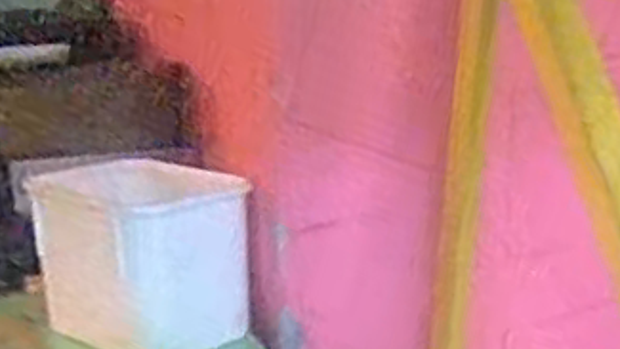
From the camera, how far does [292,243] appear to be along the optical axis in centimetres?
139.0

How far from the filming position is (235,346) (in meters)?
1.392

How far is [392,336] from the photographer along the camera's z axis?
4.742ft

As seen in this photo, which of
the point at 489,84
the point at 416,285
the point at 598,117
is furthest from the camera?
the point at 416,285

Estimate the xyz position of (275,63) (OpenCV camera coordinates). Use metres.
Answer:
(-0.041, -0.136, 1.396)

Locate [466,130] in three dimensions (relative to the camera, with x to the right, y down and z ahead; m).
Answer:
(0.188, -0.052, 1.330)

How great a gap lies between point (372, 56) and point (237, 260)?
30.7 cm

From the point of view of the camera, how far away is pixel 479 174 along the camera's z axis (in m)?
1.354

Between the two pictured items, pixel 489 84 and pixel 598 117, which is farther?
pixel 489 84

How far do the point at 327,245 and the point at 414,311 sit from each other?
0.510 feet

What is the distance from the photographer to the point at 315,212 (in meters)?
1.396

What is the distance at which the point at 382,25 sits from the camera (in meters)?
1.398

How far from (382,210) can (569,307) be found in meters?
0.275

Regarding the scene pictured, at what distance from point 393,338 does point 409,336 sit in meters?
0.022

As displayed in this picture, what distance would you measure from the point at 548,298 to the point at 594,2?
0.392 metres

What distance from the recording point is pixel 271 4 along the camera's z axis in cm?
141.6

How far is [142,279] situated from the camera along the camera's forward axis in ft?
4.383

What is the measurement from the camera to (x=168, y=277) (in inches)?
53.42

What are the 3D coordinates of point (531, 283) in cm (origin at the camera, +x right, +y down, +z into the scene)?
(28.6, 14.0, 141.9)

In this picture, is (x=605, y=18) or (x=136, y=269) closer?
(x=136, y=269)

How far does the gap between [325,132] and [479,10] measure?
0.265m

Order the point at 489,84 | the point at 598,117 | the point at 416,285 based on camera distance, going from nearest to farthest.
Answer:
the point at 598,117, the point at 489,84, the point at 416,285
